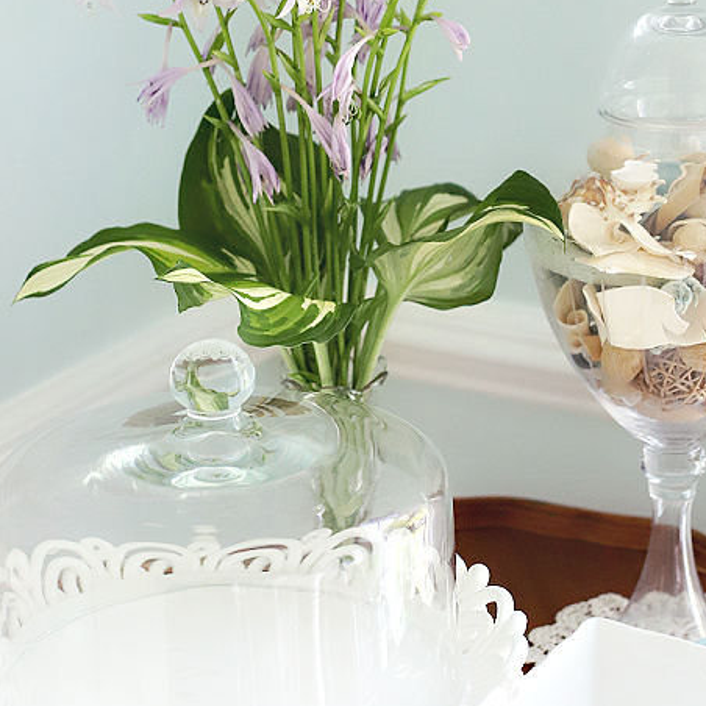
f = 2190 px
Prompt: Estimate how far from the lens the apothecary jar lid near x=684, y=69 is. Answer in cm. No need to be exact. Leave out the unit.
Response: 126

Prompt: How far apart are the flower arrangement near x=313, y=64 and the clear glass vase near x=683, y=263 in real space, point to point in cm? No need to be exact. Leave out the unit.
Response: 25

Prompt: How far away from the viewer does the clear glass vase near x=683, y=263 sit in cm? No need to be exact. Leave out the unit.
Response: 121

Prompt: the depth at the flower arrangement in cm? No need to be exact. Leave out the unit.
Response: 127

